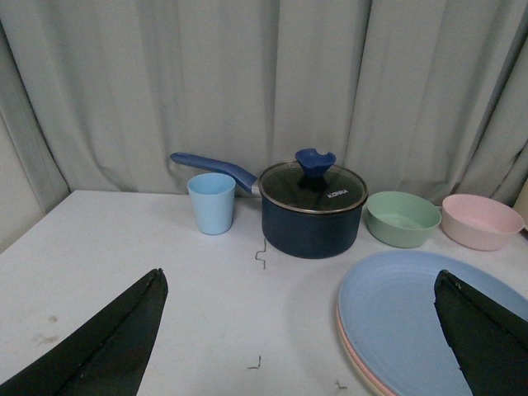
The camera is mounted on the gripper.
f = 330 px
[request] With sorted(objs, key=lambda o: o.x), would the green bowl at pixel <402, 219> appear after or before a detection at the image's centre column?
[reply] after
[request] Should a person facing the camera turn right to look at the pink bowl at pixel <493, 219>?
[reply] no
